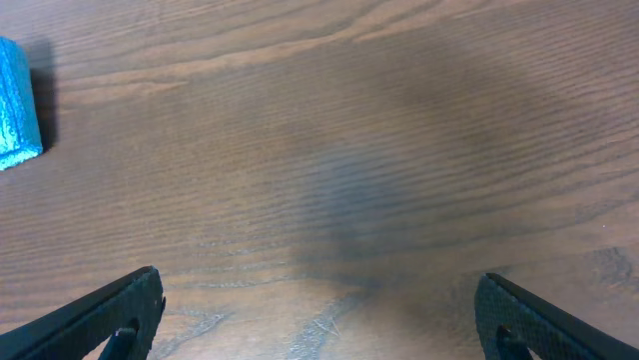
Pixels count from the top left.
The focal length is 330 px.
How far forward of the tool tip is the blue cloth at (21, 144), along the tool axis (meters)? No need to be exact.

~0.16 m

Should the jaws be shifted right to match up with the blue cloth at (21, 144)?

no

